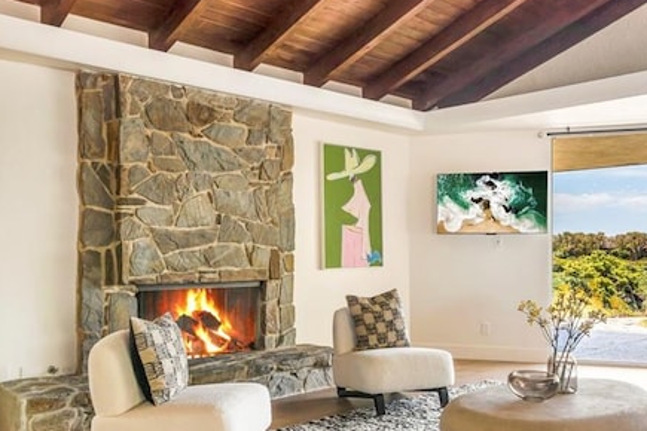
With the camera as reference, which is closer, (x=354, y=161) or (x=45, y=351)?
(x=45, y=351)

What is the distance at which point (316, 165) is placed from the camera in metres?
6.40

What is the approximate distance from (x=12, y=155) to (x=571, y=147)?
5502 millimetres

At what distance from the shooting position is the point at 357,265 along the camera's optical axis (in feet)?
22.0

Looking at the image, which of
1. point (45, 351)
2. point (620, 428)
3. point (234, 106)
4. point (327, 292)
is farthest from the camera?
point (327, 292)

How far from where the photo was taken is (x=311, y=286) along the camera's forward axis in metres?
6.28

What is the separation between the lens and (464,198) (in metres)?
7.09

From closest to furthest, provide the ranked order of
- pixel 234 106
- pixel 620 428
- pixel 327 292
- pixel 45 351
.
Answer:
pixel 620 428
pixel 45 351
pixel 234 106
pixel 327 292

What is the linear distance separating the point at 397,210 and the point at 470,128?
3.94ft

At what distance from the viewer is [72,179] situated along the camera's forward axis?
15.0 feet

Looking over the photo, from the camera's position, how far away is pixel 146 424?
10.00ft

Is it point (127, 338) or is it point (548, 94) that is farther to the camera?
point (548, 94)

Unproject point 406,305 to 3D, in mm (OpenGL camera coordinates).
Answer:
(959, -1042, -7356)

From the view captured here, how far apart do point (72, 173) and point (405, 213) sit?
157 inches

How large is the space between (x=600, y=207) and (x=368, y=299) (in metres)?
3.33

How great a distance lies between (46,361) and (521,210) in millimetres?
4865

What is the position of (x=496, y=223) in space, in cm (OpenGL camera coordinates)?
(186, -9, -696)

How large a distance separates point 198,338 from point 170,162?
1.47 metres

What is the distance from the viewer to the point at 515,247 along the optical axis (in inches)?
276

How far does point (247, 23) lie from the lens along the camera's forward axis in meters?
5.12

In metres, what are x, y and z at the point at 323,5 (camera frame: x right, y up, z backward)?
(0.00, 1.56, -4.86)

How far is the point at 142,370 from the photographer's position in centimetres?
325
